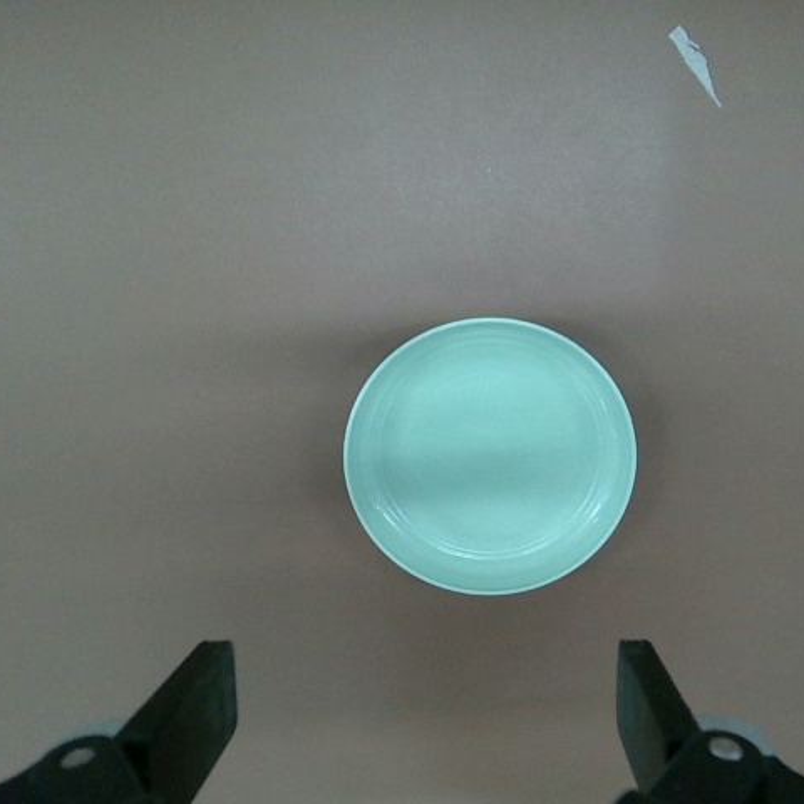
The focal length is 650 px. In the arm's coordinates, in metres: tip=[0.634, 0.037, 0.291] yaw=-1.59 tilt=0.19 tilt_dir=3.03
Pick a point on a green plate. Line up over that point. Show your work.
Green plate: pixel (491, 436)
Going straight down, the gripper lands at: (461, 382)
Error right in the image ≈ 0.021 m
Error up in the image ≈ -0.039 m
Image right, in the arm's axes = (cos(yaw), sin(yaw)) = (cos(-1.59), sin(-1.59)) = (-0.019, -1.000)
Image up, in the arm's axes = (-sin(yaw), cos(yaw)) = (1.000, -0.019)
Move = error right × image right + error up × image up = 0.021 × (-0.019, -1.000) + (-0.039) × (1.000, -0.019) = (-0.039, -0.020) m
Goal = tip + move = (0.634, 0.037) + (-0.039, -0.020) = (0.595, 0.017) m
Distance to move = √((-0.039)² + (-0.020)²) = 0.044 m
Lined up before moving (within 0.02 m)? 0.044 ≥ 0.02, so no
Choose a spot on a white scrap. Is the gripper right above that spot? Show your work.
White scrap: pixel (692, 57)
Going straight down, the gripper lands at: (461, 382)
Error right in the image ≈ 0.148 m
Error up in the image ≈ 0.202 m
Image right, in the arm's axes = (cos(yaw), sin(yaw)) = (cos(-1.59), sin(-1.59)) = (-0.019, -1.000)
Image up, in the arm's axes = (-sin(yaw), cos(yaw)) = (1.000, -0.019)
Move = error right × image right + error up × image up = 0.148 × (-0.019, -1.000) + 0.202 × (1.000, -0.019) = (0.199, -0.152) m
Goal = tip + move = (0.634, 0.037) + (0.199, -0.152) = (0.833, -0.115) m
Distance to move = √(0.199² + (-0.152)²) = 0.250 m
Lined up (within 0.02 m)? 0.250 ≥ 0.02, so no
